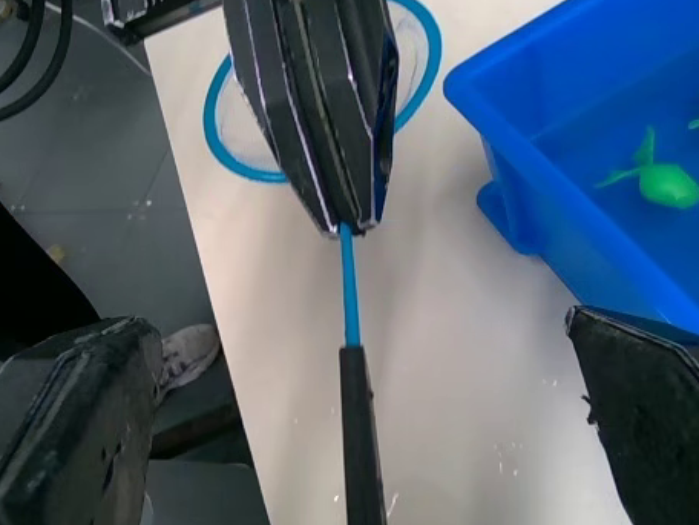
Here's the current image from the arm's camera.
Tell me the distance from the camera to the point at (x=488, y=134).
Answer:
20.8 cm
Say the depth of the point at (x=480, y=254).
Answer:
28.4 cm
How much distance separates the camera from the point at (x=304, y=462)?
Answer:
26.5 cm
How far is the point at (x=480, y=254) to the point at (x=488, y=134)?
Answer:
8.7 cm
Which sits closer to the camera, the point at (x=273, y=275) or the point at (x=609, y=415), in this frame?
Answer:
The point at (x=609, y=415)
